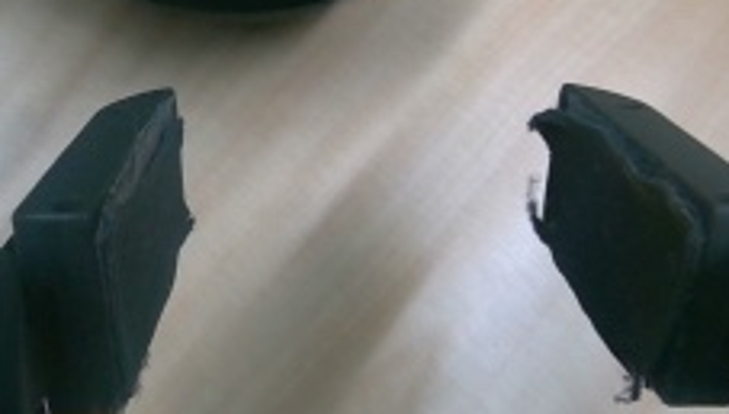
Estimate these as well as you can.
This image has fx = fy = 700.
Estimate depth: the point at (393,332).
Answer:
0.136 m
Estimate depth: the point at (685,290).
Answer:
0.078 m
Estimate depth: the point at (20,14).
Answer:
0.132 m
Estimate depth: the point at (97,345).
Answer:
0.076 m
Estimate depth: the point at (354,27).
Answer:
0.145 m
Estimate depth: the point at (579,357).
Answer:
0.143 m
